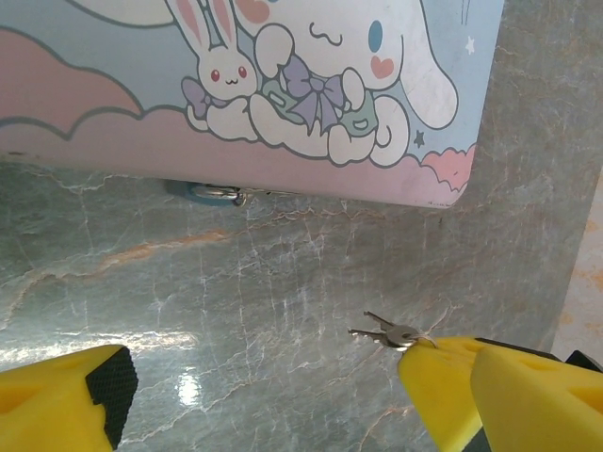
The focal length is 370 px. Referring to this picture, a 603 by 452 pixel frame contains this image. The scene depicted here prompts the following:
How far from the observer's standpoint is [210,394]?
0.593ft

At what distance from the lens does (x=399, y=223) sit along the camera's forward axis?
0.812 ft

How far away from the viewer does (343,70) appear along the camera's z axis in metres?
0.099

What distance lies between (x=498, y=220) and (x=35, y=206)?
1.134 ft

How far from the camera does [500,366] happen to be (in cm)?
8.2

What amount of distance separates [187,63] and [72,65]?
21 millimetres

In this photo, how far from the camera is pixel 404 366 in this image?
16.0cm

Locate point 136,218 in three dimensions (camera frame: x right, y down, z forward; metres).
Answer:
(-0.063, -0.003, 0.145)

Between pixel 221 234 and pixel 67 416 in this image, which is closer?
pixel 67 416

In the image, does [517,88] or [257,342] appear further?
[517,88]

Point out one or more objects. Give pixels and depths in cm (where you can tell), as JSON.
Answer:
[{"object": "key", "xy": [392, 332]}, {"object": "padlock", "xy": [208, 193]}, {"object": "box", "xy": [283, 94], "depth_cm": 8.9}]

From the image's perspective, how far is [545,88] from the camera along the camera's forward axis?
347 millimetres

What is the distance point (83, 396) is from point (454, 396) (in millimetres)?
123

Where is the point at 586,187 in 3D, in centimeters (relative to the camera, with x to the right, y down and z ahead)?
(37.3, -5.0, 47.2)

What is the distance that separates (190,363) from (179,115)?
0.433 feet

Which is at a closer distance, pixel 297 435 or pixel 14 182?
pixel 14 182

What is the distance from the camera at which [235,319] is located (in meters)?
0.182

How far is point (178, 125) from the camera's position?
0.075 metres
